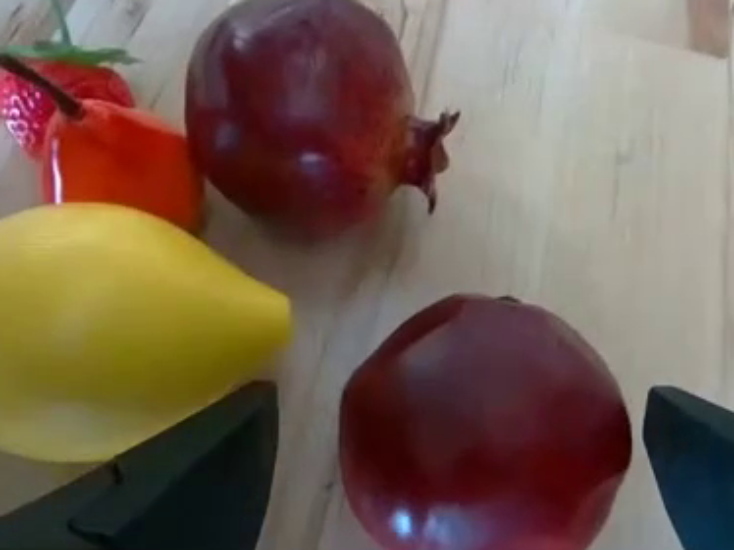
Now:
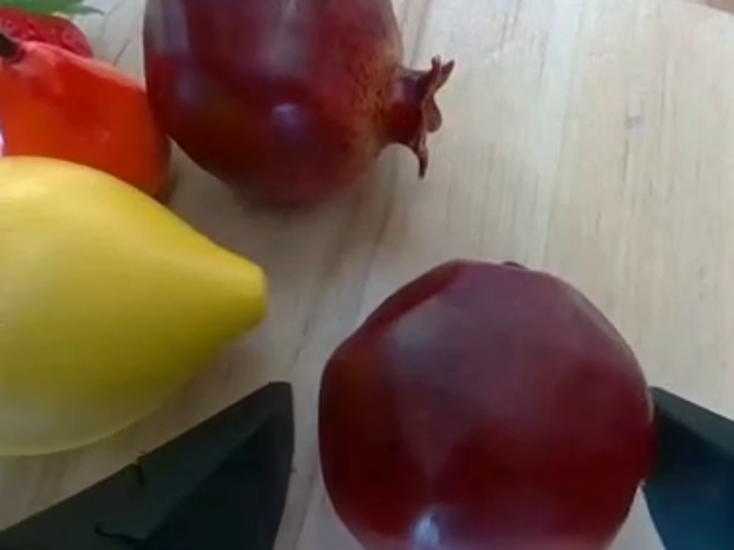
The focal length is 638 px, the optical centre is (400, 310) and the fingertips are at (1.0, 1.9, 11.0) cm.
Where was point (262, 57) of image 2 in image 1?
[290, 114]
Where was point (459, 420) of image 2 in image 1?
[460, 438]
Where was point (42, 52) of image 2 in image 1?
[98, 108]
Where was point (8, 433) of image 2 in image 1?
[66, 441]
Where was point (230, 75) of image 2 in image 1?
[262, 129]
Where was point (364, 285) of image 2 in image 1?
[378, 308]
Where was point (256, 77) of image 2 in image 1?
[285, 131]
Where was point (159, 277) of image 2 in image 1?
[200, 307]
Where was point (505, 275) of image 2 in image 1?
[501, 310]
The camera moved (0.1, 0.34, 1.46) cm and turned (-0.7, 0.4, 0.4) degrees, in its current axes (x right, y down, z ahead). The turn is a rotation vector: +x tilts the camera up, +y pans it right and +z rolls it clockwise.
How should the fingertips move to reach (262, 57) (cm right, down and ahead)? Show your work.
In image 1: (290, 114)
Lens distortion: small
With the camera's turn undone = (290, 114) rotated by (0.7, -0.4, -0.4) degrees = (284, 106)
Disparity in y = 106 - 57 = 49 px
Pixels from centre = 106 - 310 = -204 px
Depth = (focal length · move down - pixels from centre · move ahead) / disparity = (638 · 0.34 - (-204) · 1.46) / 49 = (216.92 - (-297.84)) / 49 = 514.76 / 49 = 10.5 cm
Right of the camera = (x - centre x) · depth / focal length = (262 - 400) · 10.5 / 638 = -2.3 cm
Down from the camera = (y - centre y) · depth / focal length = (57 - 310) · 10.5 / 638 = -4.2 cm
From the fingertips = (right, down, depth) - fingertips = (-2.3, -4.2, 10.5) - (1.0, 1.9, 11.0) = (-3.3, -6.1, -0.5) cm
Would the fingertips close on that exact spot? no
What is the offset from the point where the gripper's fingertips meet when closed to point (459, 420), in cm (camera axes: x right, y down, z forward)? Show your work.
In image 1: (460, 438)
Lens distortion: small
With the camera's turn undone = (460, 438) rotated by (0.7, -0.4, -0.4) degrees = (456, 429)
Disparity in y = 429 - 420 = 9 px, too small to triangulate
Depth by eye ≈ 8.0 cm
Right of the camera = (x - centre x) · depth / focal length = (459 - 400) · 8.0 / 638 = 0.7 cm
Down from the camera = (y - centre y) · depth / focal length = (420 - 310) · 8.0 / 638 = 1.4 cm
From the fingertips = (right, down, depth) - fingertips = (0.7, 1.4, 8.0) - (1.0, 1.9, 11.0) = (-0.3, -0.5, -3.0) cm
Would the fingertips close on that exact spot? maybe
